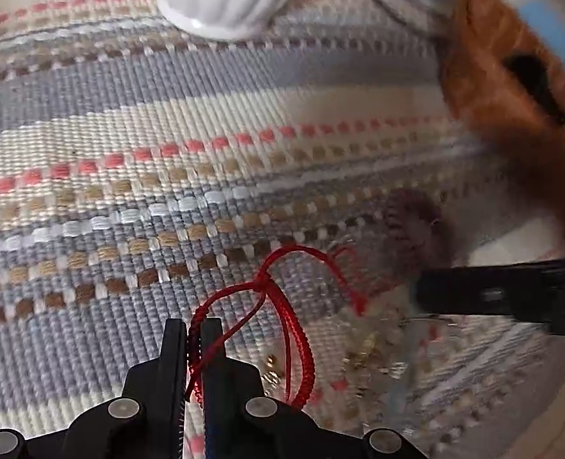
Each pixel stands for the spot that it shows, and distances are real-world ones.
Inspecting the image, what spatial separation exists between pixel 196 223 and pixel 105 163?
0.050 meters

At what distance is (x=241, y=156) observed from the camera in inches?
7.47

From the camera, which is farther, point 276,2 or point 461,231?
point 461,231

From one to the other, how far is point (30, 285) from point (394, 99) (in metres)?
0.245

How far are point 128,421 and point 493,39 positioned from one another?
42.6cm

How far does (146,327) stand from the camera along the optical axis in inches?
5.63

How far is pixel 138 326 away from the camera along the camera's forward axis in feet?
0.467

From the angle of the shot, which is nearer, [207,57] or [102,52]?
[102,52]

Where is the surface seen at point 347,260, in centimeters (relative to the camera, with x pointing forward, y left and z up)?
(19.0, -3.2, -1.5)

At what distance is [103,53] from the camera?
0.183 meters

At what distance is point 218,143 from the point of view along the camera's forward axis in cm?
18.8

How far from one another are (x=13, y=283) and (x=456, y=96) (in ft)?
0.970

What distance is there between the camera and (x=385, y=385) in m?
0.173

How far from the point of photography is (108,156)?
16.3cm

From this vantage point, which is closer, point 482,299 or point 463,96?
point 482,299

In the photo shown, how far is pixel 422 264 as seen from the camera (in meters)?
0.208

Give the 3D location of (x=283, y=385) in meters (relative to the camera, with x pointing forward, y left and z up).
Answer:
(0.155, -0.003, -0.064)
